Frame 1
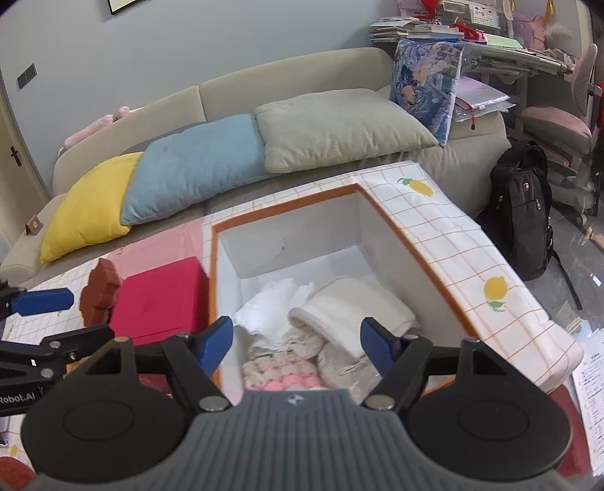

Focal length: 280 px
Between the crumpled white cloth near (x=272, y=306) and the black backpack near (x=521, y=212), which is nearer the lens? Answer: The crumpled white cloth
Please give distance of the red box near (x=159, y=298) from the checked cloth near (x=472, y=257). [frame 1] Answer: Approximately 0.444 m
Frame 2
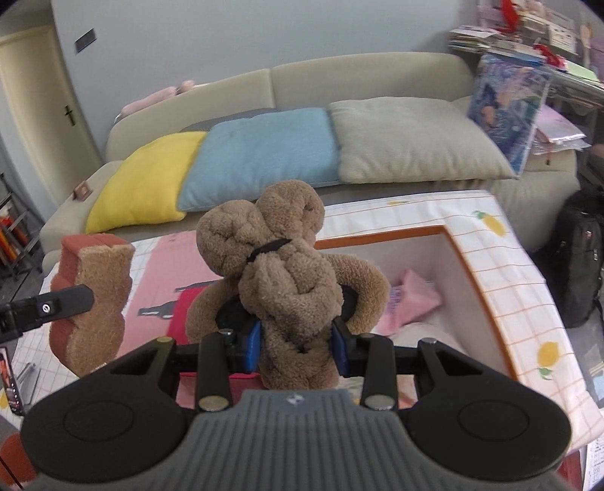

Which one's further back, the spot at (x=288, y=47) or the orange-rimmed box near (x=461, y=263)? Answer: The spot at (x=288, y=47)
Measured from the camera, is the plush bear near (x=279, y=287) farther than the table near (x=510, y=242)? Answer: Nope
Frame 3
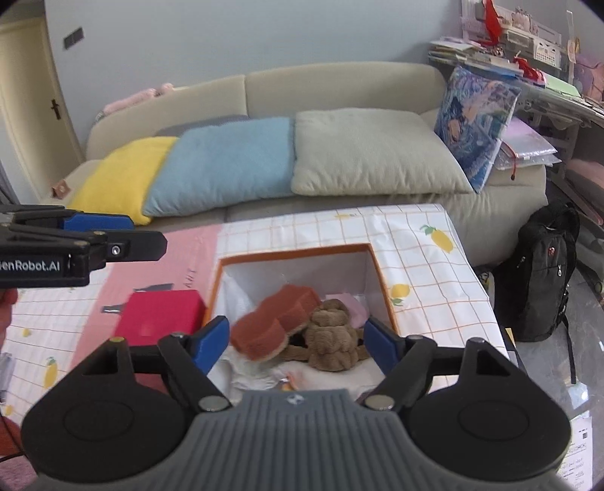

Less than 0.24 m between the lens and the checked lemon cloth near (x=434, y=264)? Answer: Nope
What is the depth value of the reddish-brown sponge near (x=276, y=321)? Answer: Approximately 0.320 m
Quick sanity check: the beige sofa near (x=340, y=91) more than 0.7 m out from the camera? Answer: Yep
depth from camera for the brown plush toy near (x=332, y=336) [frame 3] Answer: Approximately 0.298 m
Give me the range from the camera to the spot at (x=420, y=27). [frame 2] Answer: Approximately 0.981 m
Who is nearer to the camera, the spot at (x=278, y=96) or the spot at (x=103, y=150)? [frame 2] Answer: The spot at (x=278, y=96)
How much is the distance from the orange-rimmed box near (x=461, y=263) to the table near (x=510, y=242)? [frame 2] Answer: Approximately 0.277 m
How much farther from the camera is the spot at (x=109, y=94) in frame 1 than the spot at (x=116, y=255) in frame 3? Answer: 0.962 m
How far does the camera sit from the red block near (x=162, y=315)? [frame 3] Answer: Approximately 0.321 m
